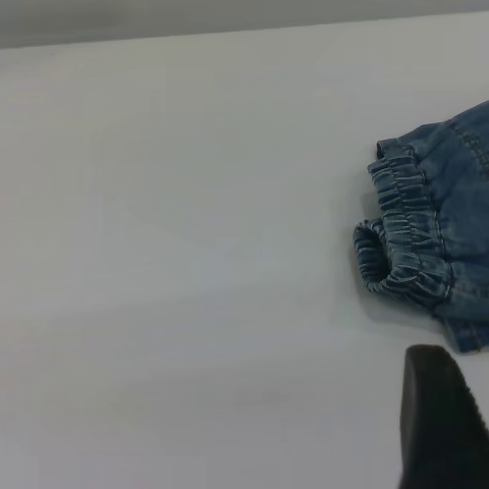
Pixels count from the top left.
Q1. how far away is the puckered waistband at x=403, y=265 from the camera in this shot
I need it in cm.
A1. 48.0 cm

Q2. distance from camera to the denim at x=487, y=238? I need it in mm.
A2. 479 mm

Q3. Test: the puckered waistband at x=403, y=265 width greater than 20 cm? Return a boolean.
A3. False

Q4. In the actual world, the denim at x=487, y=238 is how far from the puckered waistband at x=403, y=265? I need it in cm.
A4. 6.6 cm

